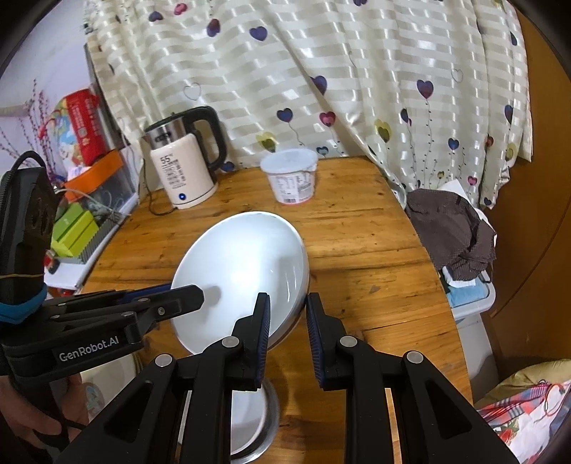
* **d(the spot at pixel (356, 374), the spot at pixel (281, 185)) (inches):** 15
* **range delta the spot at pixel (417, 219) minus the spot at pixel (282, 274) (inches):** 18
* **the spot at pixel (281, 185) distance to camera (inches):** 16
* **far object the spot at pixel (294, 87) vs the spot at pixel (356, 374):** spot at pixel (294, 87)
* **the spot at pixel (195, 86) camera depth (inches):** 17
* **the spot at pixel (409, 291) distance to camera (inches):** 10
